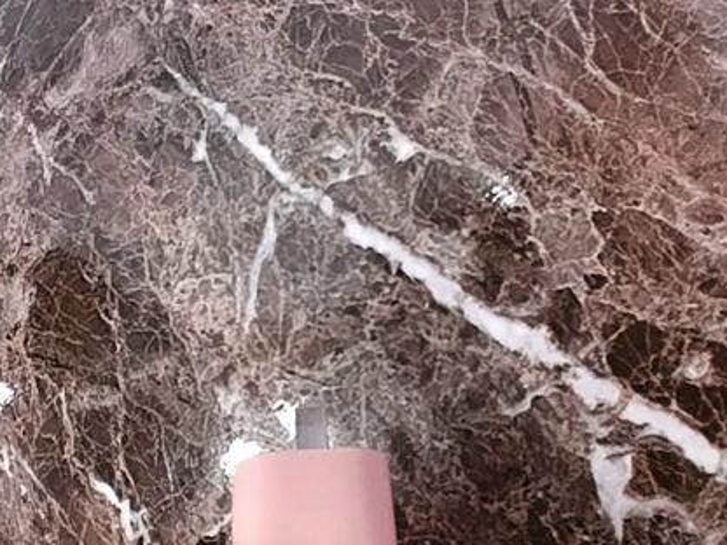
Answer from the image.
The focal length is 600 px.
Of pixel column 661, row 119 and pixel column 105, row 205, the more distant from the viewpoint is pixel column 105, row 205.
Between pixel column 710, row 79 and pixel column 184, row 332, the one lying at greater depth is pixel column 184, row 332.
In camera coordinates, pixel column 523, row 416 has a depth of 123 mm.
